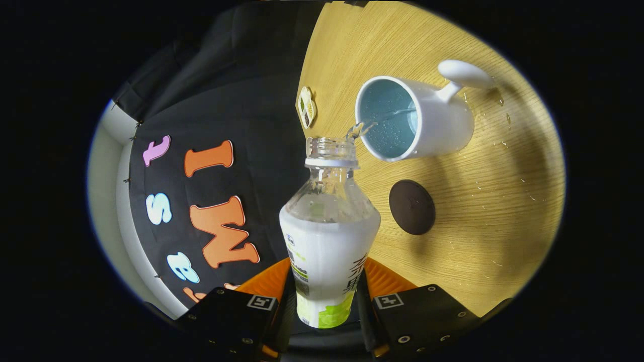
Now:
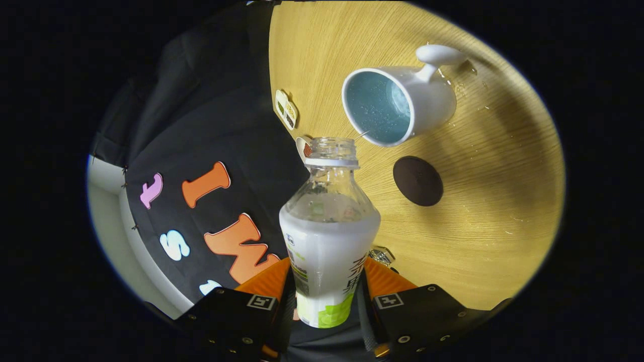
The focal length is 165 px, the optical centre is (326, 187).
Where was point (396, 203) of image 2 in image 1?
[385, 225]
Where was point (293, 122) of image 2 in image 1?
[309, 121]
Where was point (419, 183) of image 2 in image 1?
[412, 210]
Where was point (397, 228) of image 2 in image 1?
[379, 250]
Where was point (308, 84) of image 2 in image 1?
[335, 86]
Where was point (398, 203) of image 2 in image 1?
[386, 226]
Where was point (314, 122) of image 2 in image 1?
[329, 125]
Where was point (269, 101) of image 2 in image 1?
[293, 96]
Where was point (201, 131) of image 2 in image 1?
[221, 108]
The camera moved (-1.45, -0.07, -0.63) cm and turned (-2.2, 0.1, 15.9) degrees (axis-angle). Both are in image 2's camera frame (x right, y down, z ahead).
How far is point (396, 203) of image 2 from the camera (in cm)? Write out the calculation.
In image 1: (385, 225)
Lens distortion: too large to triangulate
Depth by eye ~ 34.5 cm
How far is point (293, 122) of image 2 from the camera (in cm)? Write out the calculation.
In image 1: (309, 121)
Lens distortion: too large to triangulate
Depth by eye ~ 55.3 cm
